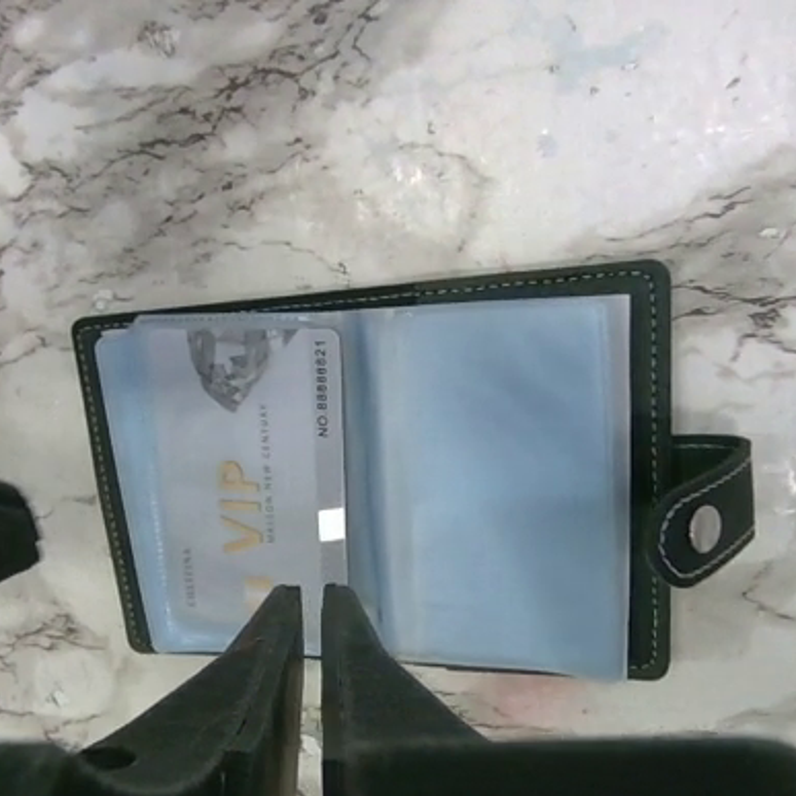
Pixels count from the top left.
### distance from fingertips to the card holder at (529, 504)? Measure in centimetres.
6.7 centimetres

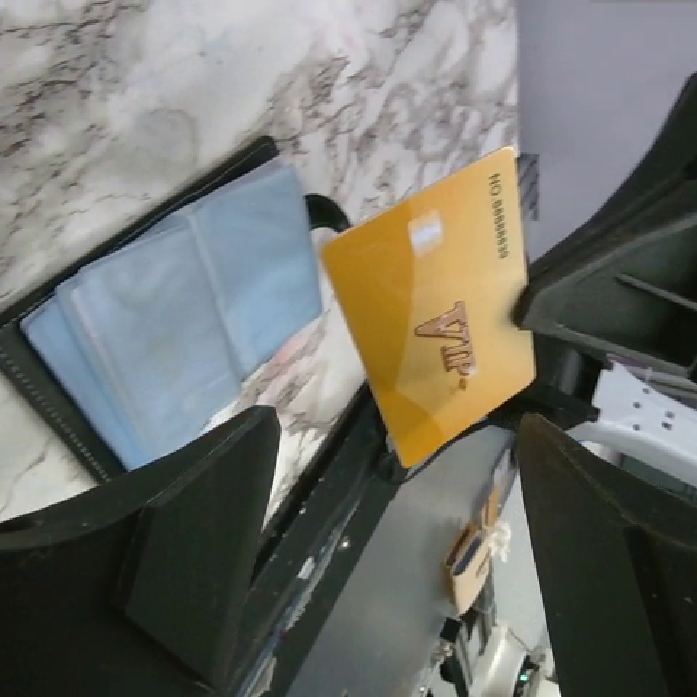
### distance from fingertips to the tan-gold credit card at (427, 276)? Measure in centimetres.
4.0 centimetres

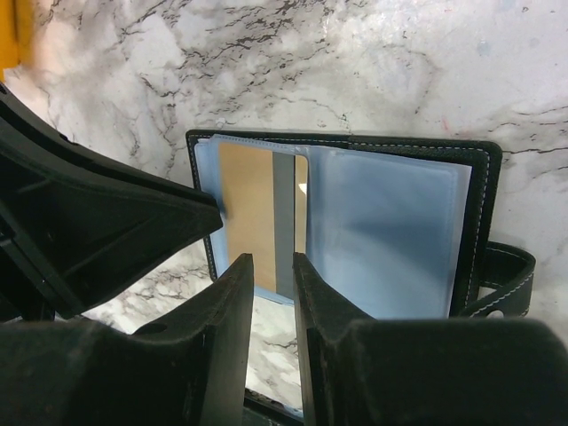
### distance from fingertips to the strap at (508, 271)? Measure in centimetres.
9.5 centimetres

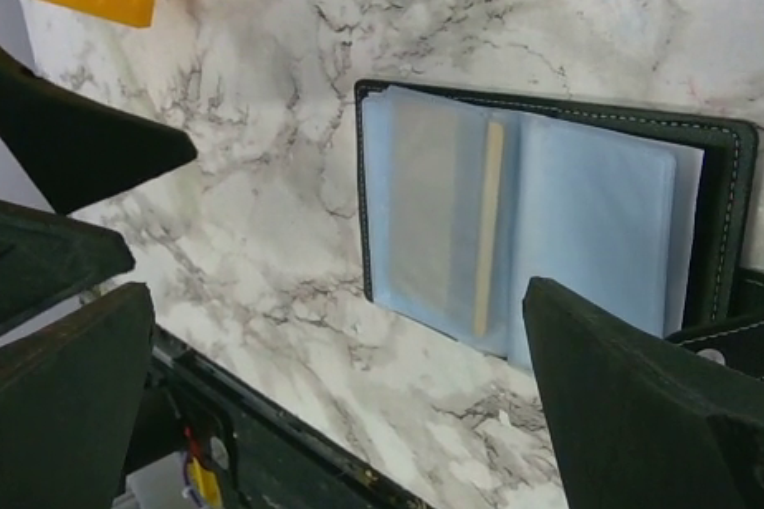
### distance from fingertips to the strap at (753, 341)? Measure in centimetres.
10.3 centimetres

